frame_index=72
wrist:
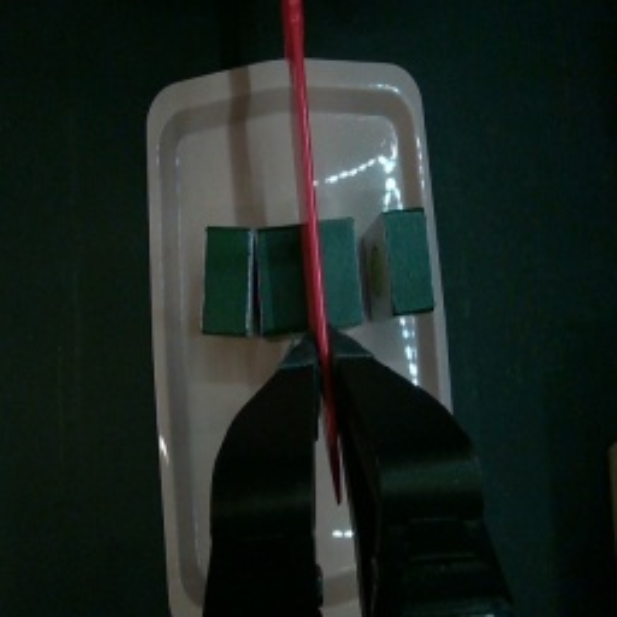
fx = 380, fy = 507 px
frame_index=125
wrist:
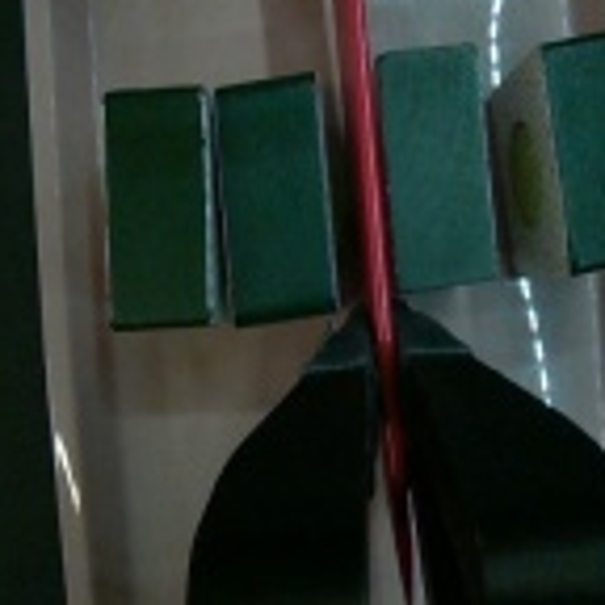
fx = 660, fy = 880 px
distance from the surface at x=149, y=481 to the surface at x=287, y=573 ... 4 inches
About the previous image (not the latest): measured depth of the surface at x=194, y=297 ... 8 inches
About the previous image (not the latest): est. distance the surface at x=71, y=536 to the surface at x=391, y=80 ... 10 inches
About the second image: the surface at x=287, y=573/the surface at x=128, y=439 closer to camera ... the surface at x=287, y=573
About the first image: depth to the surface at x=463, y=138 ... 9 inches
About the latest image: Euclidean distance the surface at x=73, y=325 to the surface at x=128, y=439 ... 1 inch
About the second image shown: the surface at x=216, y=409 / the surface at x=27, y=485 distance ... 2 inches
